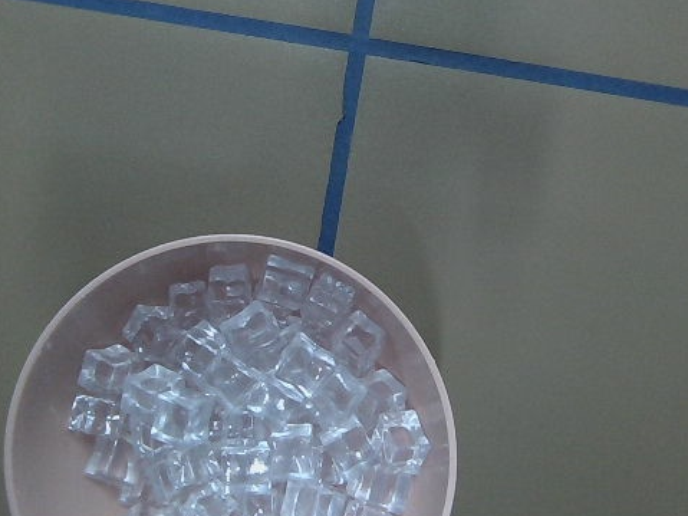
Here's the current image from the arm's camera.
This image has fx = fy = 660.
**Question:** Point [568, 510] and point [49, 453]: which one is nearer to the camera?
**Answer:** In the comparison between point [568, 510] and point [49, 453], the closer to the camera is point [49, 453].

**Question:** Point [410, 174] and point [267, 338]: which one is nearer to the camera?
**Answer:** In the comparison between point [410, 174] and point [267, 338], the closer to the camera is point [267, 338].

**Question:** Point [509, 239] and point [310, 270]: which one is nearer to the camera?
**Answer:** In the comparison between point [509, 239] and point [310, 270], the closer to the camera is point [310, 270].

**Question:** 7 inches — is point [467, 153] closer than that to the camera?
**Answer:** no

**Question:** What's the distance between point [267, 338] and point [49, 453] in inches? No need to be exact.
**Answer:** Point [49, 453] lies at a distance from point [267, 338] of about 5 inches.

